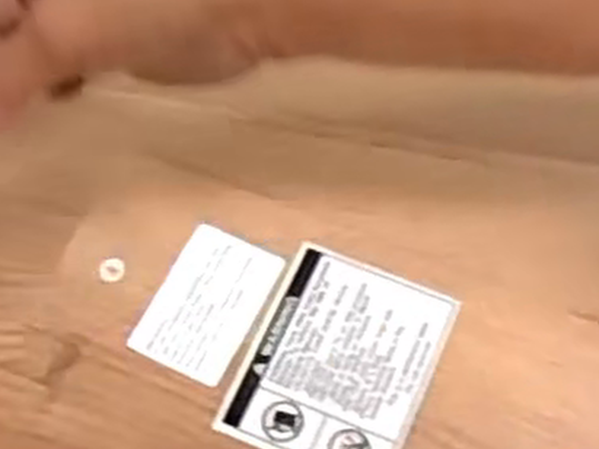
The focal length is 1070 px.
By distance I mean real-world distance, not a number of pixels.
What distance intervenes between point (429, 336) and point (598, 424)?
7.4 centimetres

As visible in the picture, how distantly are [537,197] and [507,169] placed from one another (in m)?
0.019

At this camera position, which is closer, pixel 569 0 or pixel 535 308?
pixel 569 0

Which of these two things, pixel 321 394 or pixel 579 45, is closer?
pixel 579 45

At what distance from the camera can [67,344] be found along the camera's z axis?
43.5 cm

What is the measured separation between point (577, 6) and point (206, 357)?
0.197m

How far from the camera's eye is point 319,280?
1.437ft

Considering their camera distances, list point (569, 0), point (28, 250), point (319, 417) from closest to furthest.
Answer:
point (569, 0)
point (319, 417)
point (28, 250)

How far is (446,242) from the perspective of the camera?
0.441 m

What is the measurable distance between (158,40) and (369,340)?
0.149m

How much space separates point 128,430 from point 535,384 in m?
0.158

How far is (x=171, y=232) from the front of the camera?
1.476ft

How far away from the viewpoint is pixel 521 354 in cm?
41.7

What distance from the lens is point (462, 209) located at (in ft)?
1.466

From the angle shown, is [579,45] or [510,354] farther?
[510,354]

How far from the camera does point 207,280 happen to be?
1.443 ft

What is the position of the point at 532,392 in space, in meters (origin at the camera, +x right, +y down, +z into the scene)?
(0.091, 0.066, 0.410)

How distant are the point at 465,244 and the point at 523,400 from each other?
0.229ft

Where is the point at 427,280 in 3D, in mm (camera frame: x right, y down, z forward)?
(52, 23, 434)

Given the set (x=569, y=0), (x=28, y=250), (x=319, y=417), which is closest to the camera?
(x=569, y=0)

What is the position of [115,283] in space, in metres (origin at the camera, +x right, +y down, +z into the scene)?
(-0.075, 0.024, 0.443)

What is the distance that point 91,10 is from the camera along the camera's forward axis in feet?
1.126

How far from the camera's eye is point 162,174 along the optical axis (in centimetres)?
46.5
